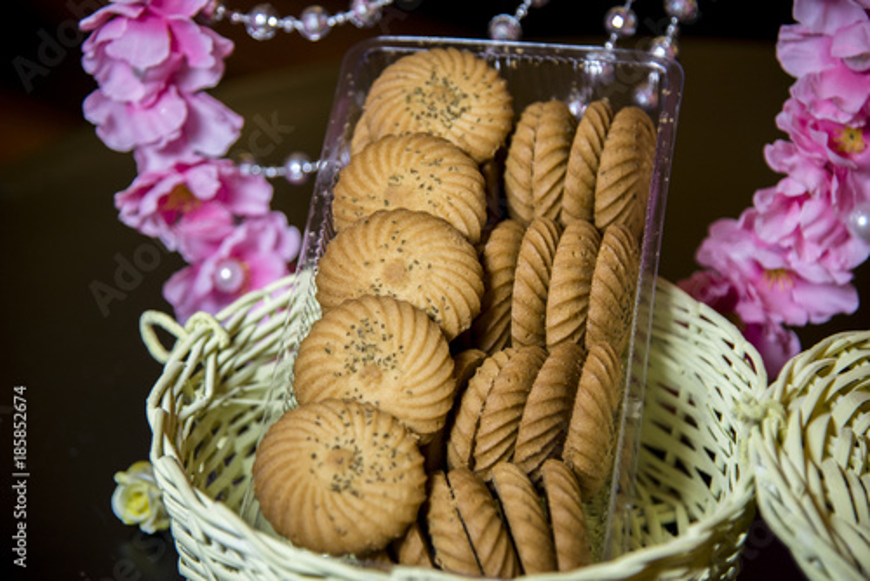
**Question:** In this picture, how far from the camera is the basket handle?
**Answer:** About 49.9 cm

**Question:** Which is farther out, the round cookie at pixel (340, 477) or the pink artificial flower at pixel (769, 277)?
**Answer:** The pink artificial flower

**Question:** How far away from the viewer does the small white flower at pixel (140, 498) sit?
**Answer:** About 50.8 cm

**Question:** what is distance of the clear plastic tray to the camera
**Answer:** About 56.0 cm

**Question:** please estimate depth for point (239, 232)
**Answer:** About 55.9 cm

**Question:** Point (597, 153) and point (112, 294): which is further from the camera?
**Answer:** Point (112, 294)

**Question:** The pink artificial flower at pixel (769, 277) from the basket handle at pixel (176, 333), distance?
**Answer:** About 21.8 cm

